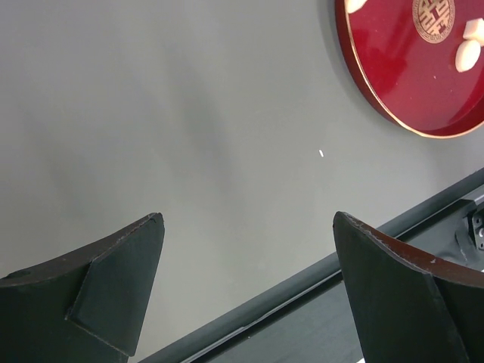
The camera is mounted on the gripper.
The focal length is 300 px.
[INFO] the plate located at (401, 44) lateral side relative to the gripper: right
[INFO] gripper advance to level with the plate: 26.3 cm
